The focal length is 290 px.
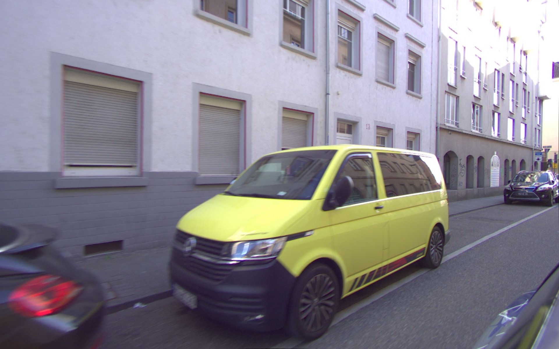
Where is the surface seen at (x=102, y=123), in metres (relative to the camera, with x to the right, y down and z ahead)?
(-2.90, -0.76, 4.82)

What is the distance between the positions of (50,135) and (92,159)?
0.67 metres

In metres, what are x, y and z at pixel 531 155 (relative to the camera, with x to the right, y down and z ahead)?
(20.72, -1.25, 23.39)

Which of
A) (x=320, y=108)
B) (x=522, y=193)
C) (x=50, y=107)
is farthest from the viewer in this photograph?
(x=522, y=193)

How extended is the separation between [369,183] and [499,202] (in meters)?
14.2

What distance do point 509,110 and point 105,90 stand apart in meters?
23.9

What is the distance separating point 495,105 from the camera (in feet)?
58.5

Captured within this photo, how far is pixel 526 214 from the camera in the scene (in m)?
10.2

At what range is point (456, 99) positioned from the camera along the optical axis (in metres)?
14.4

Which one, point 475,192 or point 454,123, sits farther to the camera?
point 475,192

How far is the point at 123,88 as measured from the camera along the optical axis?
197 inches

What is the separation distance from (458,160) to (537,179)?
377cm

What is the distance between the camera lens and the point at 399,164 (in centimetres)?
399

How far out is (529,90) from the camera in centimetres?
2273

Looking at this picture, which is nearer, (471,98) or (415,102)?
(415,102)

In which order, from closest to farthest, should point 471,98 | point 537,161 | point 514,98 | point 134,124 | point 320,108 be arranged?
point 134,124 → point 320,108 → point 471,98 → point 514,98 → point 537,161

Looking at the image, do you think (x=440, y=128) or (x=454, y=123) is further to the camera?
(x=454, y=123)

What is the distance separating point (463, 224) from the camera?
8281mm

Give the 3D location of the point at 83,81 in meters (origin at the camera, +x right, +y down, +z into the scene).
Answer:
(-3.08, -1.39, 4.63)

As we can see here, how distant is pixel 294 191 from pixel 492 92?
20061 mm

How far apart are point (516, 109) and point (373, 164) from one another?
938 inches

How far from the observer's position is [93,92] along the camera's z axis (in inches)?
186

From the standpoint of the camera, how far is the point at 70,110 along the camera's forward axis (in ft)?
14.8
